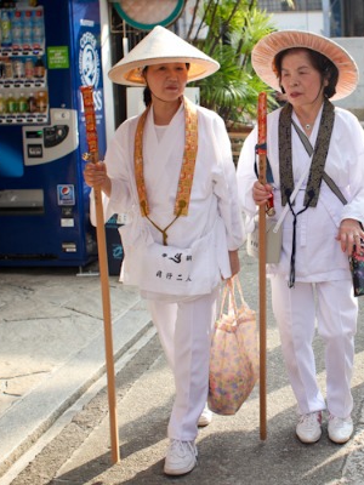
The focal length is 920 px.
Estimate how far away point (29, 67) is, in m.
7.121
